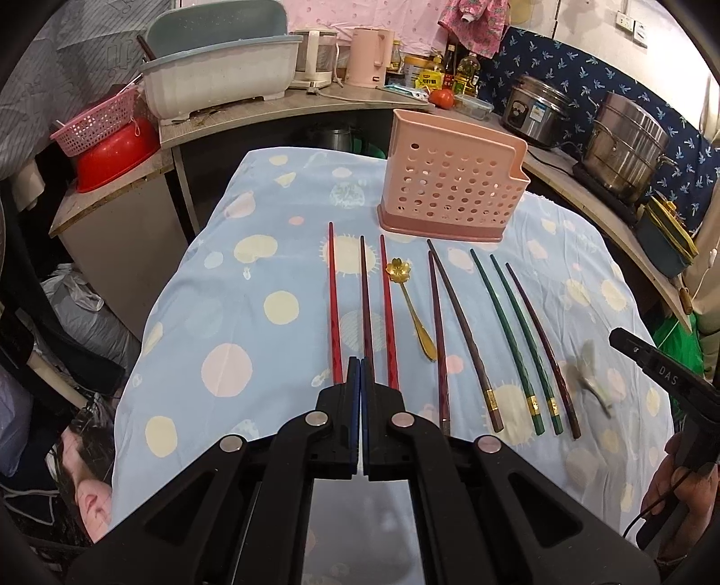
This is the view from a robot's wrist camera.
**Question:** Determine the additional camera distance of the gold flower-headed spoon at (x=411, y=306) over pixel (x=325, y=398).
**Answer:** The gold flower-headed spoon at (x=411, y=306) is 7.2 inches farther back.

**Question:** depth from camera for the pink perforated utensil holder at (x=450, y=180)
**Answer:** 11.3 inches, roughly.

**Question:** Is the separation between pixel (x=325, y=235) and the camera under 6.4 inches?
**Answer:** No.

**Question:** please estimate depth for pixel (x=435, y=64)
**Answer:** It's 31.9 inches away.

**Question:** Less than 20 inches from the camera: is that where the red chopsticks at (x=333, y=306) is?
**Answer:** Yes.

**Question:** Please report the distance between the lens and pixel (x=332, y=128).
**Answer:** Close to 30.7 inches.

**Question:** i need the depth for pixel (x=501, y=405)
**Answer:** 8.4 inches, roughly.

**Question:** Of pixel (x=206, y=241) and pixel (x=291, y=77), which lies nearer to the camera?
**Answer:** Should be pixel (x=206, y=241).

